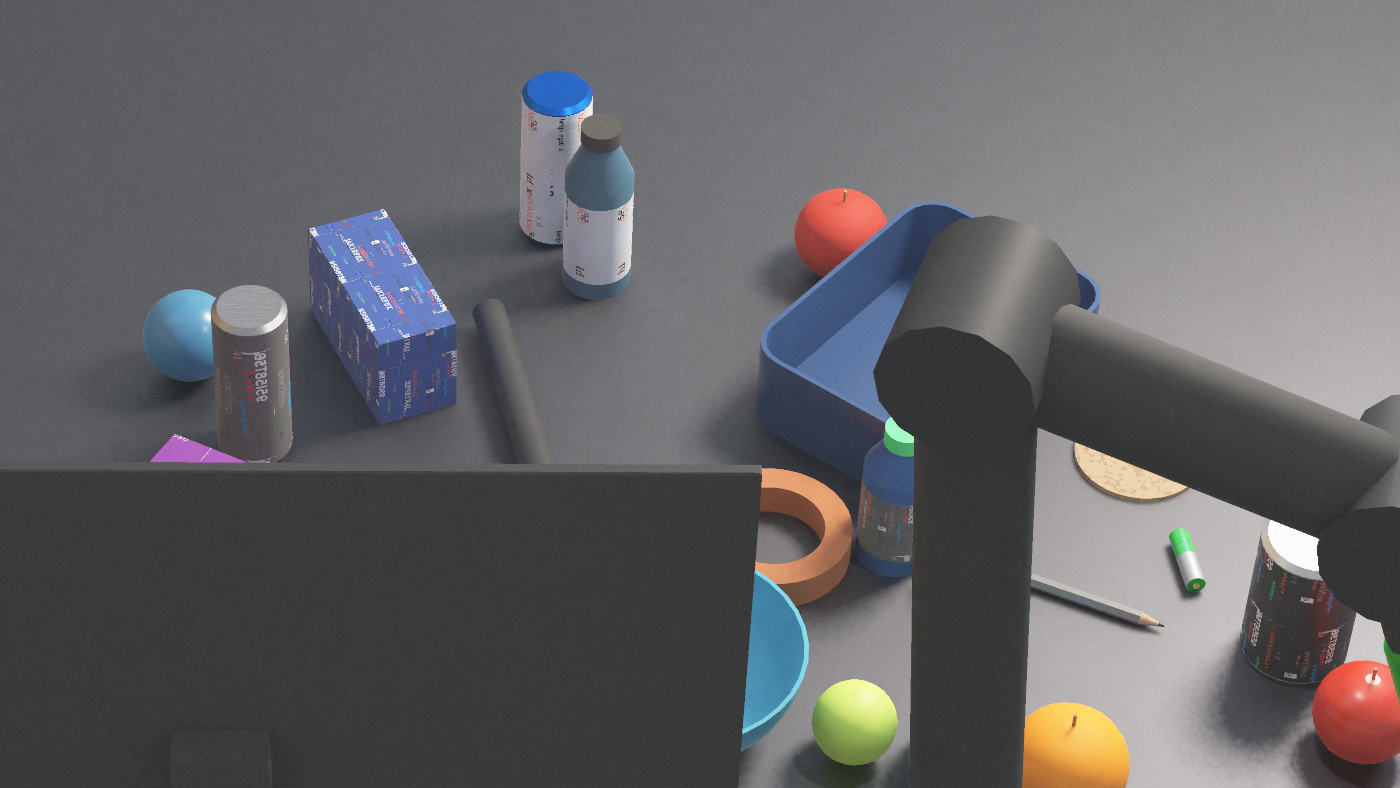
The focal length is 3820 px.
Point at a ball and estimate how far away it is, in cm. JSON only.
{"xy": [854, 722], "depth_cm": 250.8}
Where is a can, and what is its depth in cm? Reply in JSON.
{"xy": [549, 149], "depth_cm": 285.0}
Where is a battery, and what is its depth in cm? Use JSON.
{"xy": [1187, 560], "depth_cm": 268.2}
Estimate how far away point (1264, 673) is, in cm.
261.9
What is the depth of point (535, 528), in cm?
207.3
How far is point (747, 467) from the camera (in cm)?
205.5
